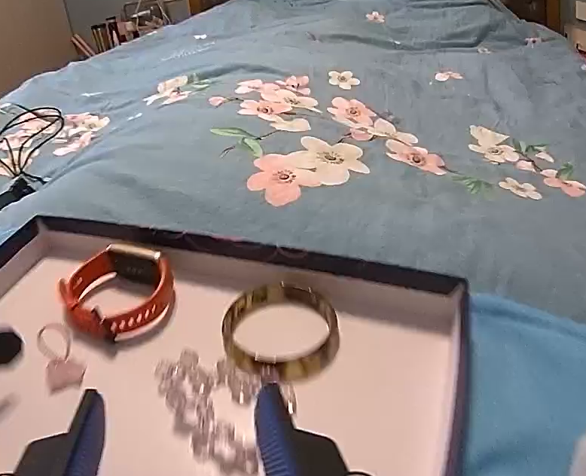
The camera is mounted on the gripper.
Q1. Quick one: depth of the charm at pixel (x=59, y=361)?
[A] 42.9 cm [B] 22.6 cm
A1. [B]

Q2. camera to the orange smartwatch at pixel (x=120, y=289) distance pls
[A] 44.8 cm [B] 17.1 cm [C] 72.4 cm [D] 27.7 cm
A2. [D]

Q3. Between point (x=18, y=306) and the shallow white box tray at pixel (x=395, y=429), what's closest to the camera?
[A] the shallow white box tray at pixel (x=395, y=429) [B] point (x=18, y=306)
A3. [A]

